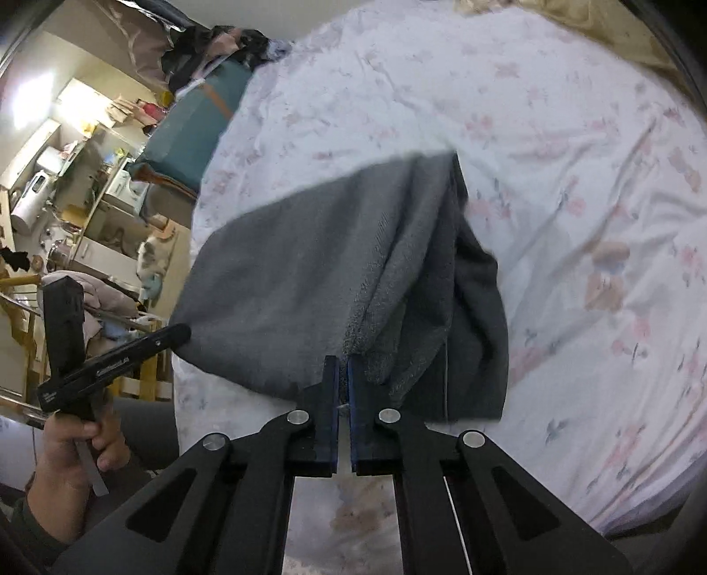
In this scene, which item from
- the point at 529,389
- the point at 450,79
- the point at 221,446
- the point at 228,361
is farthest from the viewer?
the point at 450,79

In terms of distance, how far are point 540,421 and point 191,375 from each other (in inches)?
15.86

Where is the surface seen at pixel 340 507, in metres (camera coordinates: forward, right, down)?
(0.182, -0.003, 0.184)

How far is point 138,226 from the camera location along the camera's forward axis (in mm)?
2098

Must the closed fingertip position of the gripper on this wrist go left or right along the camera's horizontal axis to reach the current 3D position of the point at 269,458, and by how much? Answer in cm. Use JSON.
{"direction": "left", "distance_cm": 2.0}

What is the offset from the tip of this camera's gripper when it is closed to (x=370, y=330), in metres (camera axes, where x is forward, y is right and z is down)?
(0.012, 0.013, -0.017)

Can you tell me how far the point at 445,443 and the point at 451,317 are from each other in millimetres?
107

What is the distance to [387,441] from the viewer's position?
71 mm

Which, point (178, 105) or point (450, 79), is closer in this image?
point (450, 79)

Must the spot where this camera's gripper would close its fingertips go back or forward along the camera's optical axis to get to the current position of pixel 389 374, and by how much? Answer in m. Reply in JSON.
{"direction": "forward", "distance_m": 0.025}

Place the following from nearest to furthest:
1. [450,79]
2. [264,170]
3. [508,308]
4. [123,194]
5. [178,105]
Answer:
[508,308] < [450,79] < [264,170] < [178,105] < [123,194]

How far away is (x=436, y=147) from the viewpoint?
0.258m

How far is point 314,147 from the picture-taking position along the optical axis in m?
0.379

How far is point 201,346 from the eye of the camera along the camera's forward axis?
0.752 feet

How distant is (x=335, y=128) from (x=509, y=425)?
1.423 ft

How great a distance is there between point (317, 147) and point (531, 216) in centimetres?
32.3

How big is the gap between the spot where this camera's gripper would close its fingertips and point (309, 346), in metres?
0.053

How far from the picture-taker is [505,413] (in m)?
0.151

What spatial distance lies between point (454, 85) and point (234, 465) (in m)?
0.434

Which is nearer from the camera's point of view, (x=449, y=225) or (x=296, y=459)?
(x=296, y=459)

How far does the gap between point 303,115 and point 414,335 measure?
485 millimetres

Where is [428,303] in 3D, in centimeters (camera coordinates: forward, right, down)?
(16.3, 5.3, 0.6)

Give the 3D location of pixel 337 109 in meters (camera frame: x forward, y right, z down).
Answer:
(0.390, -0.010, -0.319)

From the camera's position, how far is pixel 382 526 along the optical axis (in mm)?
154

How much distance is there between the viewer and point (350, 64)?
0.451m

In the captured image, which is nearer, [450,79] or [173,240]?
[450,79]

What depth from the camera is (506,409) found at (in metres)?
0.152
